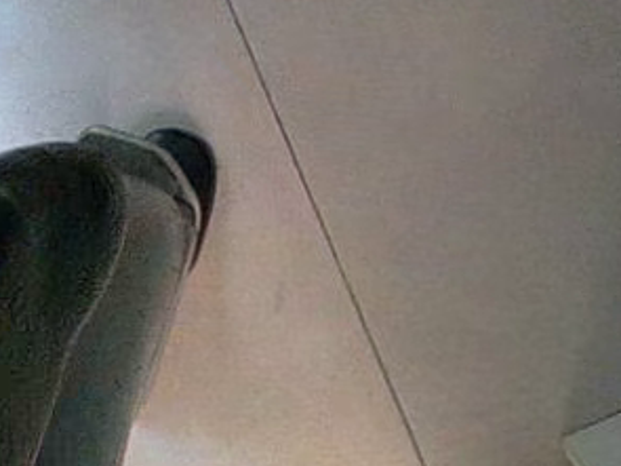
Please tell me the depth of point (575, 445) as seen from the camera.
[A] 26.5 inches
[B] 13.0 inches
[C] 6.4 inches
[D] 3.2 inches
A
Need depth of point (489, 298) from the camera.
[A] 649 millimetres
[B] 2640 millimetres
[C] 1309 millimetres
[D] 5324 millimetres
A
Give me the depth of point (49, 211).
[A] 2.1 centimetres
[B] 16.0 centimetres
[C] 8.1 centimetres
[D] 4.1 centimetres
C
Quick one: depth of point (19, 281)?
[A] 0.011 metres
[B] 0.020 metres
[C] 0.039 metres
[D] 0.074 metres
D
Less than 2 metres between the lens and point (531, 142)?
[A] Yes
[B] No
A
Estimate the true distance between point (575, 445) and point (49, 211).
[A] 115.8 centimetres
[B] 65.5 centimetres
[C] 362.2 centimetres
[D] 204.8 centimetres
B
